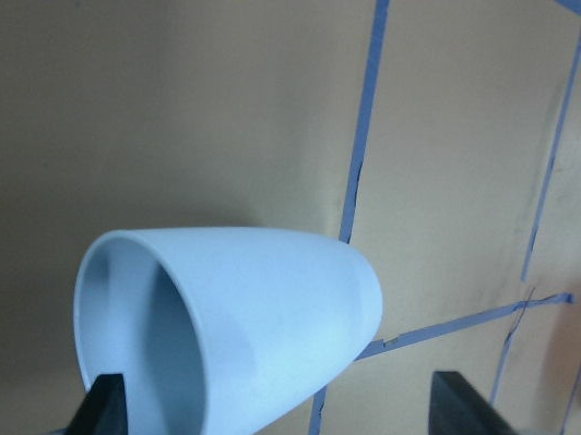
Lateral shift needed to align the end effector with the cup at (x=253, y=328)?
7 mm to the left
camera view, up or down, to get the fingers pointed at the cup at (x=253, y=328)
up
